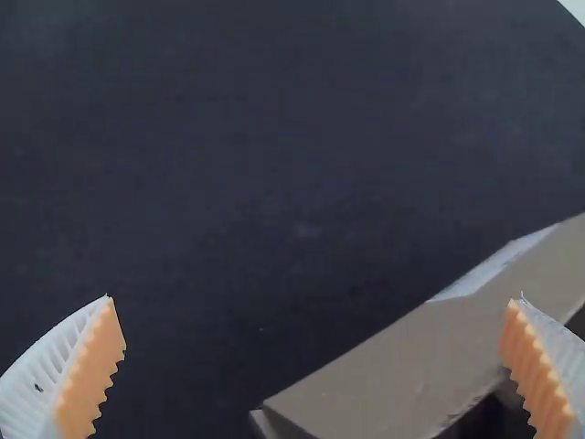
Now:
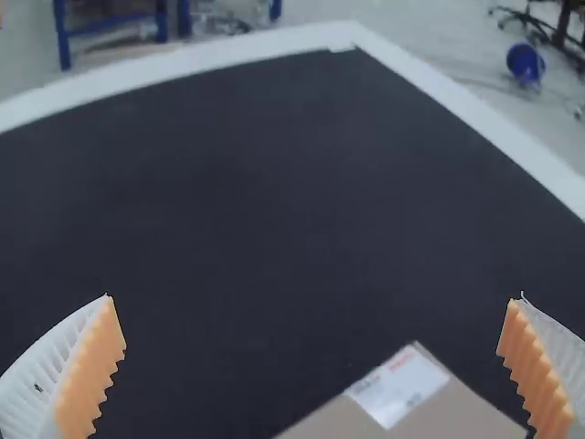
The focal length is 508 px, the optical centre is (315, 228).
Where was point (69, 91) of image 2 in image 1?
out of view
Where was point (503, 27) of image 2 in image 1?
out of view
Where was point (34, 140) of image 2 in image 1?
out of view
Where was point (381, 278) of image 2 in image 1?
[461, 153]
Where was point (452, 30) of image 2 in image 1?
out of view
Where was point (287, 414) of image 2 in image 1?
[335, 327]
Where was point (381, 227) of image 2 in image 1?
[461, 90]
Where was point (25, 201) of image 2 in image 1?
[26, 42]
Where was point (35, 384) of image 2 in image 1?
on the gripper
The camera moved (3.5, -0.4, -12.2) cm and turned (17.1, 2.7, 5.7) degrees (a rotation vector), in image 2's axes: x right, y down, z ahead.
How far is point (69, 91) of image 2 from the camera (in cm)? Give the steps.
Same point in image 1: out of view, so can't triangulate
Depth: about 83.5 cm
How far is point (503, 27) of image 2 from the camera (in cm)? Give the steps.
Same point in image 1: out of view, so can't triangulate
Depth: about 410.9 cm
